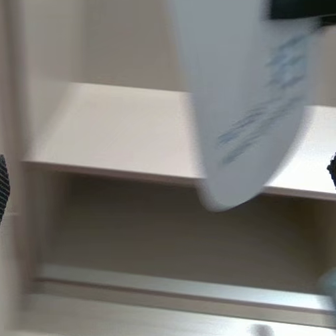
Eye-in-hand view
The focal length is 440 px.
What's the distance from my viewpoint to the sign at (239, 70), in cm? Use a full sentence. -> In this image, the depth of the sign at (239, 70) is roughly 18.6 cm.
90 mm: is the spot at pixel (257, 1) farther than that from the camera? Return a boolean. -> True
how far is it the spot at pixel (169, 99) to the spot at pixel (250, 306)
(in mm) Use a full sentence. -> The spot at pixel (169, 99) and the spot at pixel (250, 306) sit about 584 mm from each other.
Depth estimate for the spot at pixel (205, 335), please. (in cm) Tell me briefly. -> The spot at pixel (205, 335) sits 104.9 cm from the camera.
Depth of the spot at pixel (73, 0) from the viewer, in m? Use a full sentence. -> The estimated depth of the spot at pixel (73, 0) from the camera is 1.091 m.
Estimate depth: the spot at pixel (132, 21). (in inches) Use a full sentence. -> The spot at pixel (132, 21) lies at roughly 45.4 in from the camera.
